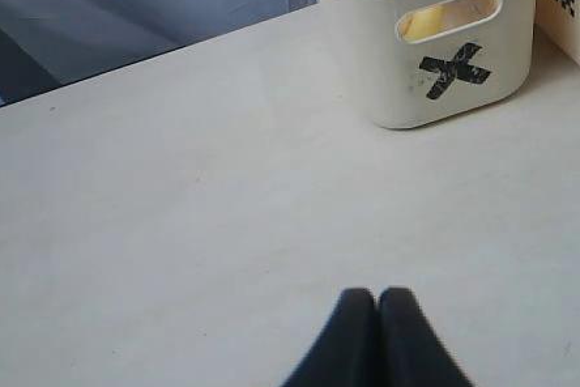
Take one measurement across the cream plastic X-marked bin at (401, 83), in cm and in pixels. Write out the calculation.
Real size ≈ 16.3 cm
Edges: (320, 2), (534, 2)
Apparent size = 534 - 320 = 214 px
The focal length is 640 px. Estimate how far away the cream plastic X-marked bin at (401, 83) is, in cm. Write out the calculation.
Distance from the camera = focal length × real size / apparent size = 640 × 16.3 / 214 = 48.7 cm
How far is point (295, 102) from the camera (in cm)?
60.0
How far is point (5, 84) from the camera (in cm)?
97.9
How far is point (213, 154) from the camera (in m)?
0.571
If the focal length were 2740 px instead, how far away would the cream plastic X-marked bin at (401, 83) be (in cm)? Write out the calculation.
Distance from the camera = focal length × real size / apparent size = 2740 × 16.3 / 214 = 208.7 cm
